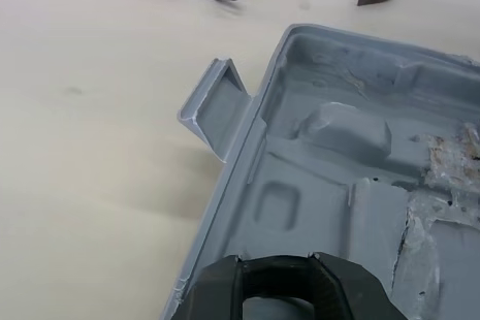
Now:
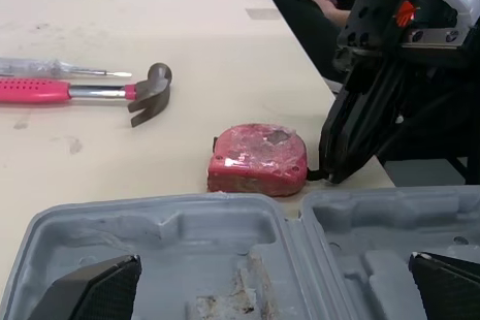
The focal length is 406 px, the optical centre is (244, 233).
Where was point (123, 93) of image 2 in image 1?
out of view
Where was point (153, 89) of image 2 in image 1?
out of view
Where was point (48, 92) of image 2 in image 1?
out of view
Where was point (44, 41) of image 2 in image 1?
out of view
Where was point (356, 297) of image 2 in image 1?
out of view
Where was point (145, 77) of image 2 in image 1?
out of view
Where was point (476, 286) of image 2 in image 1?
on the gripper
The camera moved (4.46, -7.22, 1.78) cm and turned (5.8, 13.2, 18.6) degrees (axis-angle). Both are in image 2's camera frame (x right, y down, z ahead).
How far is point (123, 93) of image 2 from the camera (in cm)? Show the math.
In image 1: out of view, so can't triangulate
Depth by eye ≈ 31.1 cm
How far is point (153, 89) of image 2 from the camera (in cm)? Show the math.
In image 1: out of view, so can't triangulate
Depth by eye ≈ 31.3 cm
